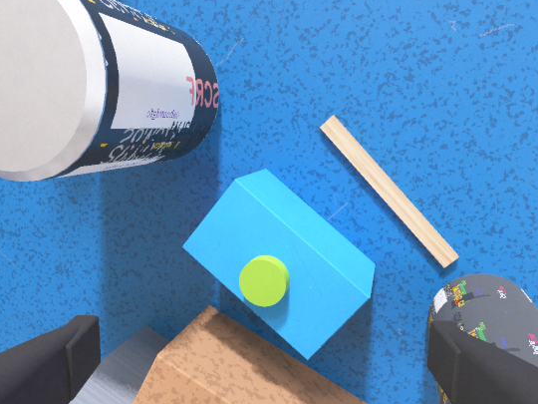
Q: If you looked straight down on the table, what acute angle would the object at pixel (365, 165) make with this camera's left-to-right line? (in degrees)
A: approx. 47°
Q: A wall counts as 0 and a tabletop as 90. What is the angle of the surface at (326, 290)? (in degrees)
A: approx. 90°
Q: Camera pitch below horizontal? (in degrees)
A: approx. 72°
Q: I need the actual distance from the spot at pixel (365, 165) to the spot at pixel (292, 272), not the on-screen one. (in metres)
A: approx. 0.071 meters
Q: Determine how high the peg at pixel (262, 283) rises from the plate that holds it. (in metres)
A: approx. 0.008 meters
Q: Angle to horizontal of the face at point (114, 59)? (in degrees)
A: approx. 90°
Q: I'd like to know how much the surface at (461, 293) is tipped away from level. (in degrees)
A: approx. 90°
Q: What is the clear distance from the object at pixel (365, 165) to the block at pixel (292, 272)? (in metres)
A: approx. 0.027 meters
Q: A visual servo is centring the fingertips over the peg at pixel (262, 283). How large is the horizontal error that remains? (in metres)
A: approx. 0.020 meters
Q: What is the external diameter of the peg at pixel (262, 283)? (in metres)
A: approx. 0.021 meters
